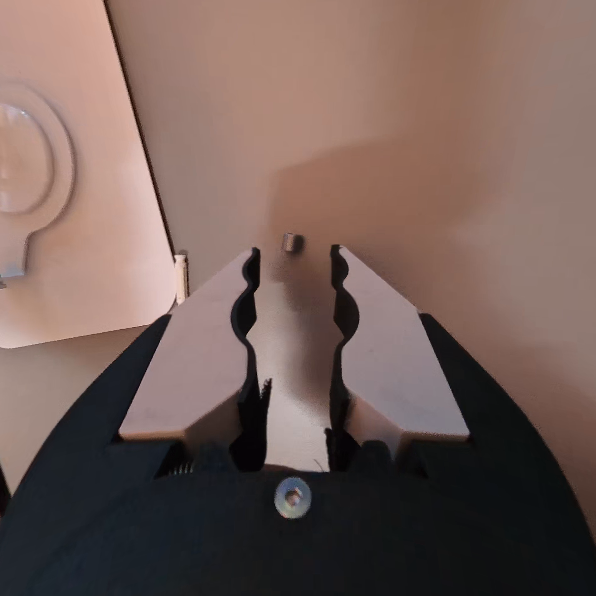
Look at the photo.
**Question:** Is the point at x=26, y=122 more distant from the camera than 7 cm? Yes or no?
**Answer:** yes

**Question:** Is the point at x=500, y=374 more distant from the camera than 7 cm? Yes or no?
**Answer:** yes

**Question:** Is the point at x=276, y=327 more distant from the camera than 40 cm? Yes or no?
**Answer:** no

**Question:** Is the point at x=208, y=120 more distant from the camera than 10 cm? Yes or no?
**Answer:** yes

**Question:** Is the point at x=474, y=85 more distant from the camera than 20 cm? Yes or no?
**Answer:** no

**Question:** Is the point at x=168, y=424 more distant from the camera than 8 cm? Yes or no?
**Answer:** no

